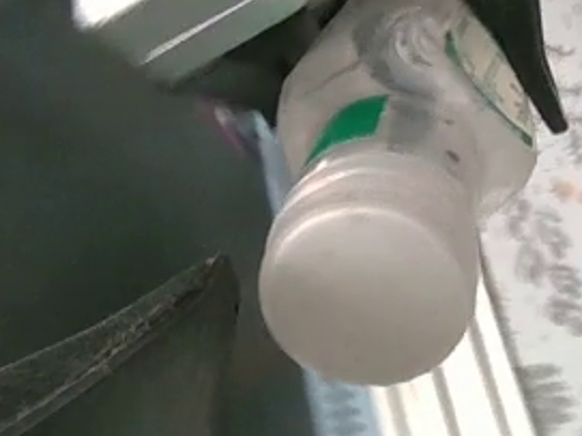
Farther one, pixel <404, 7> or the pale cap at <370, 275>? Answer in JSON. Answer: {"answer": "pixel <404, 7>"}
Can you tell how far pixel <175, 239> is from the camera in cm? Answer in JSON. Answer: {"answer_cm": 66}
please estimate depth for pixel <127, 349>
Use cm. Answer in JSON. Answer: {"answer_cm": 11}
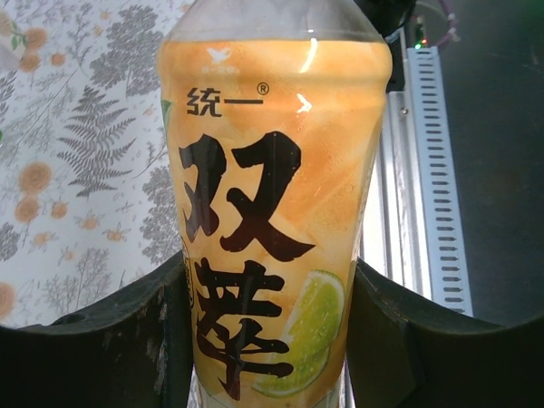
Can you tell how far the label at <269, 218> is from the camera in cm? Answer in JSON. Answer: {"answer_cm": 8}
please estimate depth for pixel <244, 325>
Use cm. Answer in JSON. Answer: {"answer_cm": 9}
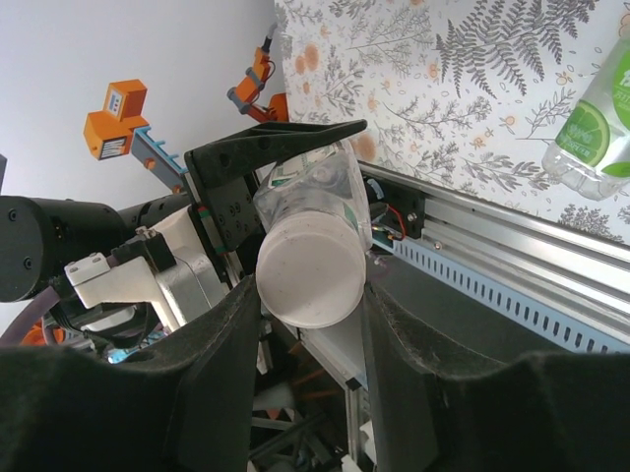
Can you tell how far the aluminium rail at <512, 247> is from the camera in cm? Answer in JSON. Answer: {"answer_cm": 42}
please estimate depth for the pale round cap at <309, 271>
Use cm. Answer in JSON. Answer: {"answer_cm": 13}
